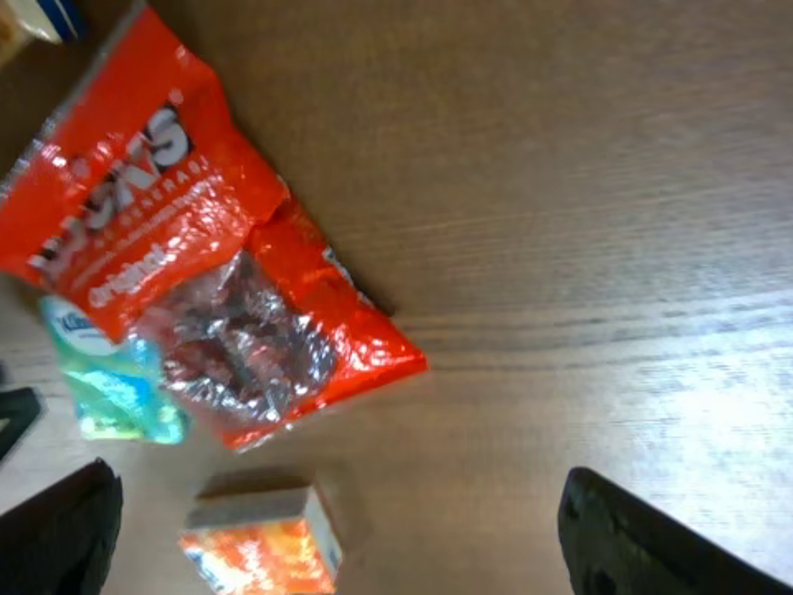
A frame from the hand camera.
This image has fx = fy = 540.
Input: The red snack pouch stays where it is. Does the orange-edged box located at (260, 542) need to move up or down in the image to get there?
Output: up
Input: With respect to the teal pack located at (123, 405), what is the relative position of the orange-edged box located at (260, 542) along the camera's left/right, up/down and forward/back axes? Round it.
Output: 6 cm to the right, 7 cm down, 2 cm forward
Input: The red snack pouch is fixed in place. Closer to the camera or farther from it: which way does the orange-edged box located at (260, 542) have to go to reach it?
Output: closer
